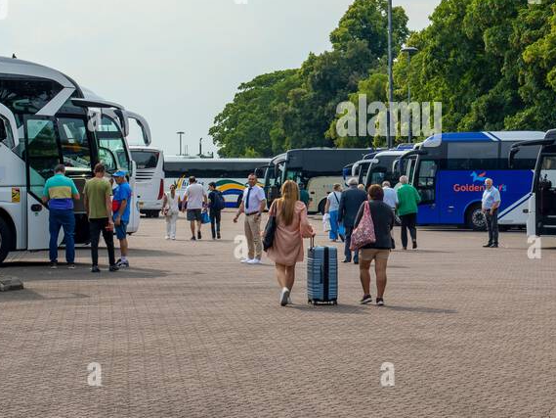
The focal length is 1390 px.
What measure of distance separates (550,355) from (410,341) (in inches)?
67.7

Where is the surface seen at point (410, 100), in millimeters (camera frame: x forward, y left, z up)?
(73471, -7031, 5745)

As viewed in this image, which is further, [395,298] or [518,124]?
[518,124]

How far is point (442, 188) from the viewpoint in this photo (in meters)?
48.0

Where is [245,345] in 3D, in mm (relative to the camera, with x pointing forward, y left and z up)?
(13141, 297, -1268)

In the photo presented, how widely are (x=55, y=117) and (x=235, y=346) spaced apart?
16.4m

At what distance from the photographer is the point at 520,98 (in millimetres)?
60417

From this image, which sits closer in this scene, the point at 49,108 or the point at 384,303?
the point at 384,303

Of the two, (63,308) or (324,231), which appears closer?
(63,308)

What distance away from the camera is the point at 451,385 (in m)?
10.4

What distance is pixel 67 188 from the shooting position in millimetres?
26076

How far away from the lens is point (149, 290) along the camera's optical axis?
20.4 m

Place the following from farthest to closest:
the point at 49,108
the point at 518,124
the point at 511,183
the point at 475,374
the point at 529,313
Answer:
the point at 518,124
the point at 511,183
the point at 49,108
the point at 529,313
the point at 475,374

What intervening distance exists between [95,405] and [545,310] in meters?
8.21

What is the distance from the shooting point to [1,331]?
1458cm

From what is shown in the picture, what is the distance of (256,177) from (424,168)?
69.4 ft

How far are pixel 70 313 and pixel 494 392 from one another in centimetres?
767

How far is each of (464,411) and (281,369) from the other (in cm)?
248

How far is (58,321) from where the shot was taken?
15.6 meters

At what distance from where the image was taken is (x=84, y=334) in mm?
14227

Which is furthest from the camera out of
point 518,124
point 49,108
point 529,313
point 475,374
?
point 518,124

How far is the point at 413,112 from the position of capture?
74160 mm

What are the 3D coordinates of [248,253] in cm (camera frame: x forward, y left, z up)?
(2876, 59, -90)
